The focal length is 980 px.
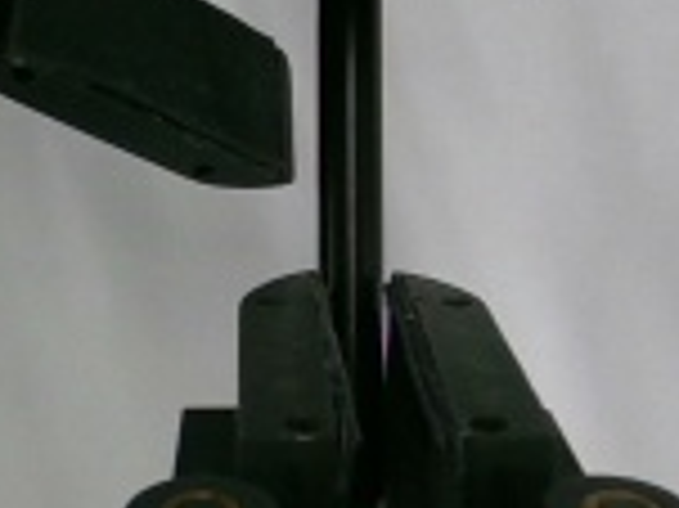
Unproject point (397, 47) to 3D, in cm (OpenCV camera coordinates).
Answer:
(1.1, -3.9, 19.0)

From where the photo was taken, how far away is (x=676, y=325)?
0.560 feet

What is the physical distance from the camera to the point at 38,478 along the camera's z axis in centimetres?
18.0

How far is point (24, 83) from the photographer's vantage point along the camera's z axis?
0.371 feet

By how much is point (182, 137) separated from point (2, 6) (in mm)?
27

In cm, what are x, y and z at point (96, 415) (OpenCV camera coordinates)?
(-4.6, 3.1, 18.1)

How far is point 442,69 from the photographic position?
18.7 cm

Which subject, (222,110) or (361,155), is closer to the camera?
(361,155)

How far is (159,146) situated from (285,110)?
0.02 m

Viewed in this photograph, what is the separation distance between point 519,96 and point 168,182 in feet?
0.22

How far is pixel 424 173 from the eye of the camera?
0.18 metres

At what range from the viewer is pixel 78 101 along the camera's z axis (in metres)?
0.12

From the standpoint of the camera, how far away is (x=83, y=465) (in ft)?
0.59

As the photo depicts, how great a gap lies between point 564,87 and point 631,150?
1.7cm

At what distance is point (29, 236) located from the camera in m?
0.19

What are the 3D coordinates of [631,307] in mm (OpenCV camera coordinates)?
(50, 10, 172)

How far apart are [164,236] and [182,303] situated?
0.046 feet

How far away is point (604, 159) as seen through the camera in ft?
0.59
